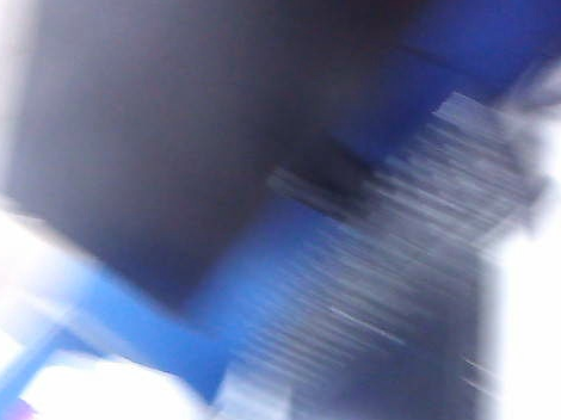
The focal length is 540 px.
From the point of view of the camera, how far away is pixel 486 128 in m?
0.491

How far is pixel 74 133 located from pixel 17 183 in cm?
14.8

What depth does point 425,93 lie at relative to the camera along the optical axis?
0.603m

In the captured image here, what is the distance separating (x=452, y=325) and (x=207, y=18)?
0.337 metres

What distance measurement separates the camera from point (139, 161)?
2.030 feet

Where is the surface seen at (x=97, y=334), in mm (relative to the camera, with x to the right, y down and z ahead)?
(-379, 258, 1106)

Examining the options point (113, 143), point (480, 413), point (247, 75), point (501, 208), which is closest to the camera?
point (480, 413)

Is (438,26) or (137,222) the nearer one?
(438,26)

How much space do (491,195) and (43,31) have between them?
46.6 centimetres

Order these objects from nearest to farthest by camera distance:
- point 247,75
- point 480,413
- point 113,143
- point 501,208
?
1. point 480,413
2. point 501,208
3. point 247,75
4. point 113,143

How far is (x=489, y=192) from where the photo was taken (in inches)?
17.92

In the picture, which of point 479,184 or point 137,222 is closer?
point 479,184

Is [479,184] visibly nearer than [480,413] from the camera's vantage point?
No

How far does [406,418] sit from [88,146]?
1.499 feet

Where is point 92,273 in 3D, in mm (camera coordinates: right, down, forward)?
(-360, 122, 1025)

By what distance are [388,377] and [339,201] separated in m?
0.219

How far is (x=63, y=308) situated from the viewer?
3.659ft

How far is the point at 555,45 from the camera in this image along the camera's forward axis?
1.801 ft

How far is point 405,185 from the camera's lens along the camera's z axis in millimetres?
567

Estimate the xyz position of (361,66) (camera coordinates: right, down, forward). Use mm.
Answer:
(70, -125, 480)

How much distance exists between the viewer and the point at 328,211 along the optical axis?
623 mm

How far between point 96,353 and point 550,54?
0.937 meters

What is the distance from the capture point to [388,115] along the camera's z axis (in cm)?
50.6
